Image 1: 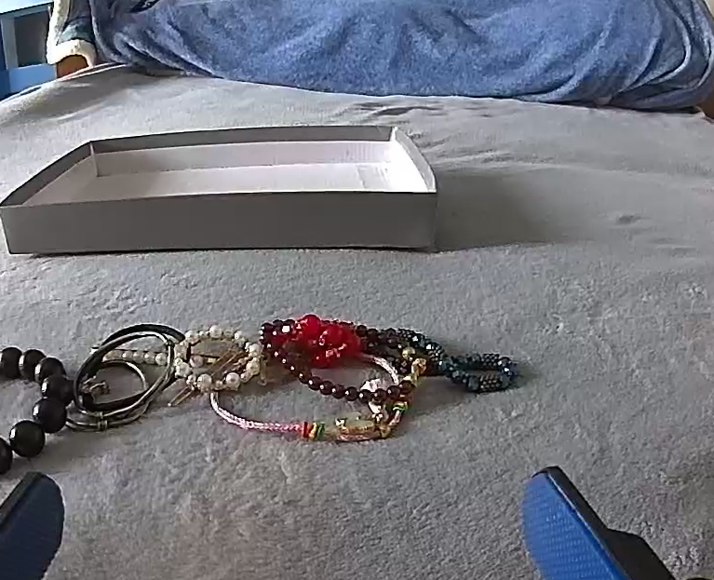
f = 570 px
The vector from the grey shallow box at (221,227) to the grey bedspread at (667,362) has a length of 268 millimeters.
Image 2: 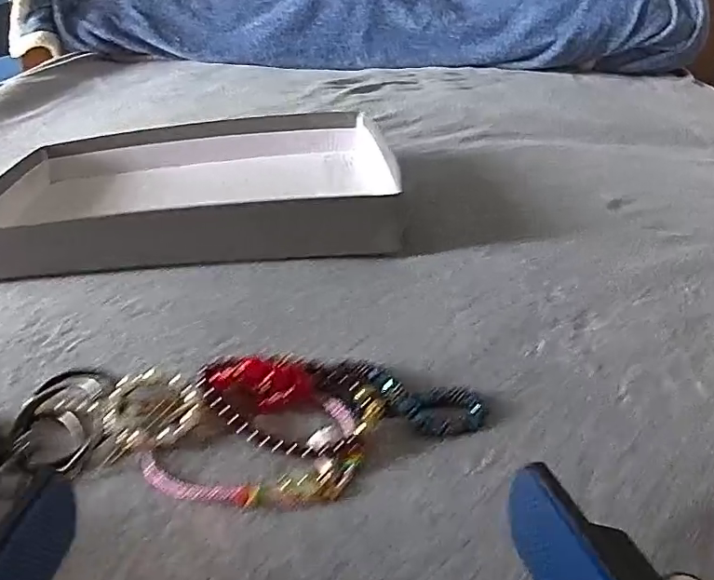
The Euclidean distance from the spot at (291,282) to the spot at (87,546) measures 180 millimeters.
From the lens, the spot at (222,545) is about 166 millimeters away.
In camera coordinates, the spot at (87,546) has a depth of 161 millimeters.
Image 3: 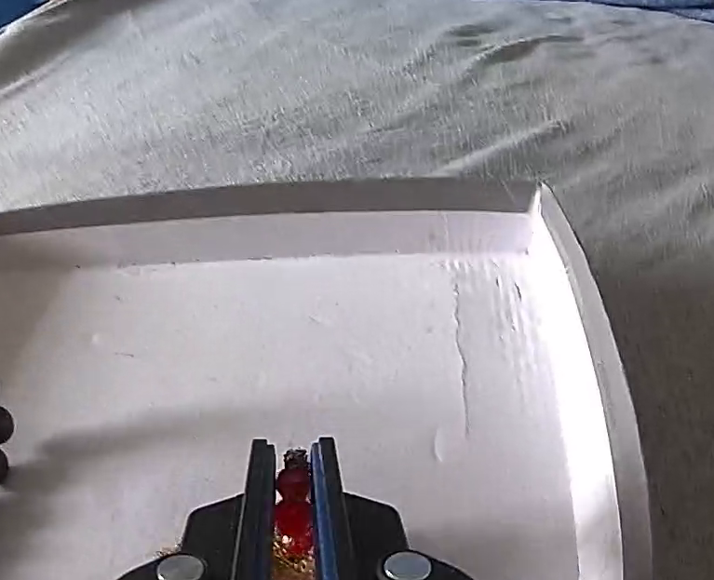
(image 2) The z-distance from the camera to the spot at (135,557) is 159 millimeters.
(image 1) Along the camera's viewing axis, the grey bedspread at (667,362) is 260 millimeters out.
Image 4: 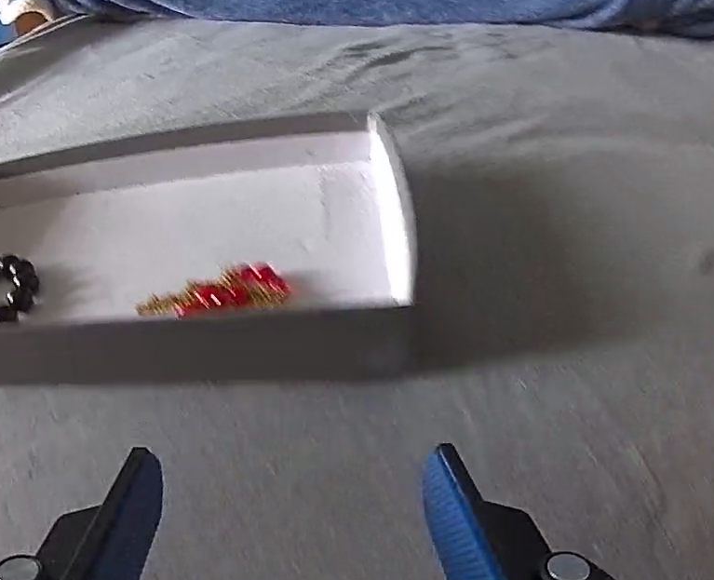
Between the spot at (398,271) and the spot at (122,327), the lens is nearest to the spot at (122,327).
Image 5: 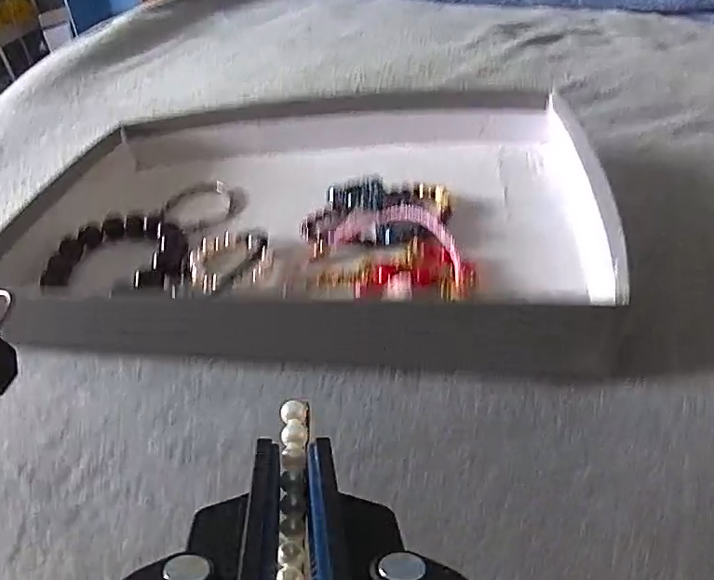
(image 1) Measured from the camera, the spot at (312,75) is 1047 millimeters away.
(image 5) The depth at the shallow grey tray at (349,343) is 200 millimeters.
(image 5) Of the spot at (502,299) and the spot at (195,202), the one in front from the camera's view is the spot at (502,299).
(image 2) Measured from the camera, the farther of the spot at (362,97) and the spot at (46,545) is the spot at (362,97).
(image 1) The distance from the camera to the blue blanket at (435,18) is 1033 millimeters.
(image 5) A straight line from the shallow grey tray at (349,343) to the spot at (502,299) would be 56 millimeters long.
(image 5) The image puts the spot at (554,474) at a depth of 167 millimeters.
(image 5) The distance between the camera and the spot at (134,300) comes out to 203 millimeters.
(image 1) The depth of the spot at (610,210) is 456 millimeters.
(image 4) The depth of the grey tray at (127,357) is 213 millimeters.
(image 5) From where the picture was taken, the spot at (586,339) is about 180 millimeters away.
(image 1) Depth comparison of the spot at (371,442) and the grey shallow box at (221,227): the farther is the grey shallow box at (221,227).
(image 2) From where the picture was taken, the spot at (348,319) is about 279 millimeters away.
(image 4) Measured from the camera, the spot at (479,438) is 200 millimeters away.
